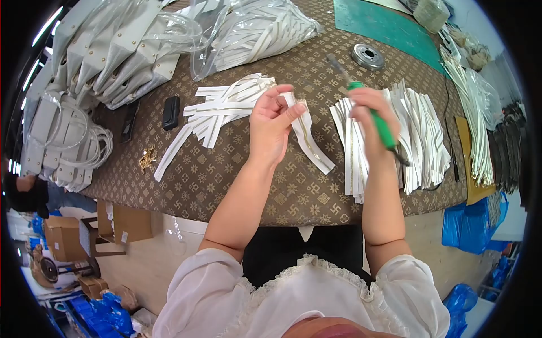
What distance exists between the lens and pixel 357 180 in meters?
0.34

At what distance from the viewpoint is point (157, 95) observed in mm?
480

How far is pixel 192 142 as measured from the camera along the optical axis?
42.1cm

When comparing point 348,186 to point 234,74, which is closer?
point 348,186

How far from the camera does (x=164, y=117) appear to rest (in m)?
0.42

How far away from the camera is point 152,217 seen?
3.911ft

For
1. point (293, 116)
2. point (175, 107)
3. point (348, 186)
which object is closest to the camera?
point (293, 116)

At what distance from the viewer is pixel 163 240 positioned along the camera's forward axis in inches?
45.87

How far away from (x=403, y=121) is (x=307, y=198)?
0.30m

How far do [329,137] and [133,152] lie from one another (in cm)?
59.1

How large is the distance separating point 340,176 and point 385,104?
0.692 feet

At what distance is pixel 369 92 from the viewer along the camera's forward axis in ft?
0.62

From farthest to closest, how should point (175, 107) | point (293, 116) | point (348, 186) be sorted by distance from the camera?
point (175, 107), point (348, 186), point (293, 116)

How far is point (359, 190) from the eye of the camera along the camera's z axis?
1.119 feet

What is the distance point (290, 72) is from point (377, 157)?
343mm

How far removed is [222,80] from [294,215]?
41.1cm

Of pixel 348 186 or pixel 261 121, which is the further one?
pixel 348 186

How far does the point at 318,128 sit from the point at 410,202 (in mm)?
309

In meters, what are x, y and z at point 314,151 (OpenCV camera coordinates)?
(0.097, -0.034, 0.351)

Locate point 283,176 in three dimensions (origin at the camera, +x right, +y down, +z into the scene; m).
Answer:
(0.033, 0.019, 0.374)

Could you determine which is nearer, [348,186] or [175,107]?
[348,186]

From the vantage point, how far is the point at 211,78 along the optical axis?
45.4 centimetres

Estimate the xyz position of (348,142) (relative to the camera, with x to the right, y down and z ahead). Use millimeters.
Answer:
(182, -56, 362)
